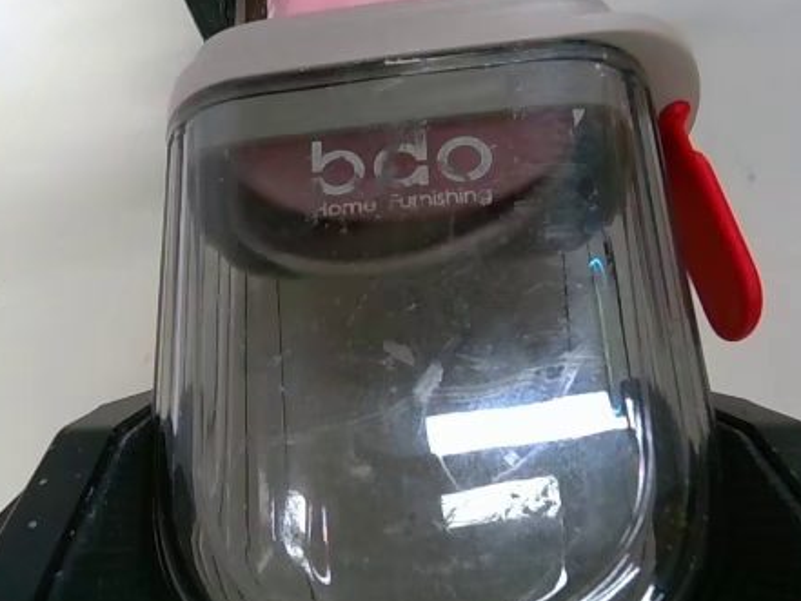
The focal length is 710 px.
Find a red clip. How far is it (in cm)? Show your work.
Location: (720, 262)
Opposite edges: (661, 117), (747, 333)
Size in pixels = √((747 - 661)² + (333 - 117)²) = 232 px
Real size ≈ 3.1 cm
Depth = focal length · real size / size in pixels = 710 · 3.1 / 232 = 9.5 cm
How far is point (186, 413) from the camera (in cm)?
8.3
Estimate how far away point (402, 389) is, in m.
0.08
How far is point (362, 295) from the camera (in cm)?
8.6
